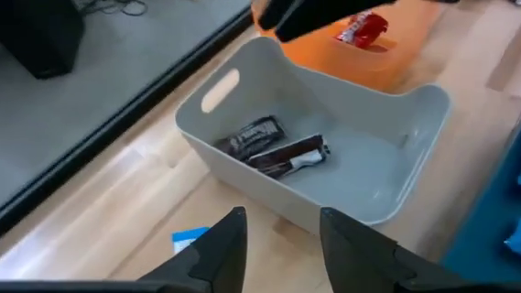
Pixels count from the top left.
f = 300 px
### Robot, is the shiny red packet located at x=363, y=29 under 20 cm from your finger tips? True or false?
false

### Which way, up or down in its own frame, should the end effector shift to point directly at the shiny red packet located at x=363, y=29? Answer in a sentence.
The gripper should go up.

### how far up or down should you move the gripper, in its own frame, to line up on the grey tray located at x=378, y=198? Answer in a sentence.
It's 6.2 cm down.

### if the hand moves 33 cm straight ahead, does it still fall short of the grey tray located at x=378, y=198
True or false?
false

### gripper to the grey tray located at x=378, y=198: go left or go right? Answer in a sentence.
Pretty sure it's right.

